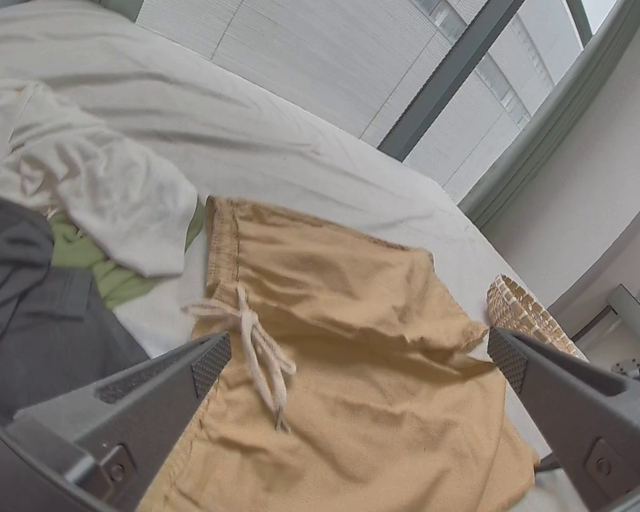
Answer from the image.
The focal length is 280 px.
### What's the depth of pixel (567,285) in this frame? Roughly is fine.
That's 143 centimeters.

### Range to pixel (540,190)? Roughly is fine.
Roughly 156 centimeters from the viewpoint.

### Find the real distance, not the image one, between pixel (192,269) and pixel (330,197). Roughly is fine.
Approximately 34 centimeters.

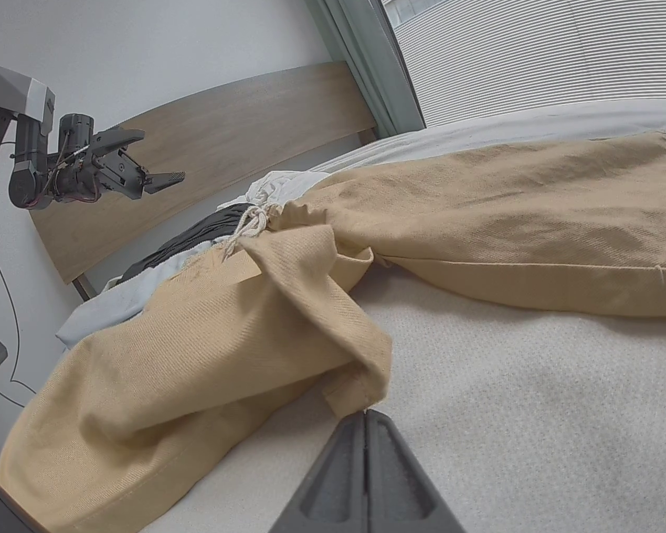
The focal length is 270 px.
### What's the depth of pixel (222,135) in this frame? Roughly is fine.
That's 96 centimeters.

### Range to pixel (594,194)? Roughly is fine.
Roughly 11 centimeters from the viewpoint.

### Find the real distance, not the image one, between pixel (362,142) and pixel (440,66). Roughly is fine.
Approximately 53 centimeters.

